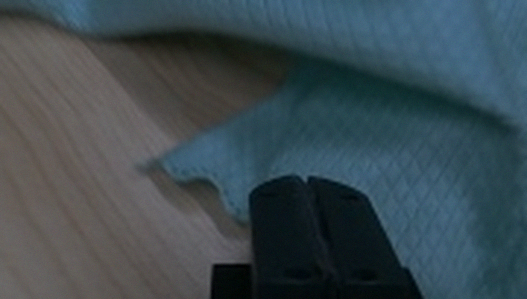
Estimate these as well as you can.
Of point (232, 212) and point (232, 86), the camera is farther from point (232, 86).
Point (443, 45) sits 12.6 cm from the camera.
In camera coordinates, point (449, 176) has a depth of 12.0 cm.
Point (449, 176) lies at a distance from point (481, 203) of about 0.8 cm.
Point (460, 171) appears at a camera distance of 12.0 cm.
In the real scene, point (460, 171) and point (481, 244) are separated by 1.5 cm, point to point.
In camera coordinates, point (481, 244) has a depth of 11.1 cm.
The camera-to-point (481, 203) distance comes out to 11.6 cm.
